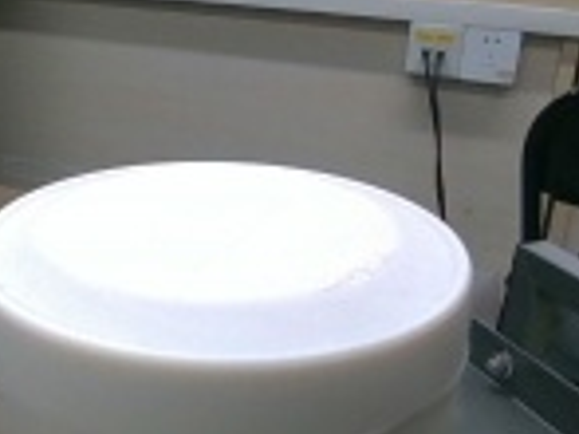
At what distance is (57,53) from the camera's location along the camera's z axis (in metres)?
1.654

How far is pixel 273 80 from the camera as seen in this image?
156.7 centimetres

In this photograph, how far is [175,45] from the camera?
1.589 m

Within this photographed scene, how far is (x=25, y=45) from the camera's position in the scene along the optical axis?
1.665 meters

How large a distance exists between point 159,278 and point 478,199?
4.854 feet

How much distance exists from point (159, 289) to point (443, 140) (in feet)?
4.781

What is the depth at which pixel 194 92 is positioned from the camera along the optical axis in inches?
63.64

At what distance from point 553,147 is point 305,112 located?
67.5 cm

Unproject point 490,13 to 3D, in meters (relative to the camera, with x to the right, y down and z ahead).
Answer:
(0.314, -0.325, 1.429)

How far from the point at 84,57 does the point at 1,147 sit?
0.964 ft

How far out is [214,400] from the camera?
0.300 ft

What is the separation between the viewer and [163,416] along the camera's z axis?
92 mm

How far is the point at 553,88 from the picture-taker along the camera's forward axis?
4.763 ft

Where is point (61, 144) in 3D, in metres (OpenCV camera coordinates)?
(-0.473, -0.150, 1.728)

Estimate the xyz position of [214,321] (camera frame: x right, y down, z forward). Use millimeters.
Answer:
(-9, 12, 97)

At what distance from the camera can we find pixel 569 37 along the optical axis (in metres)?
1.417

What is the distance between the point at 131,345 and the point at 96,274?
0.016 m
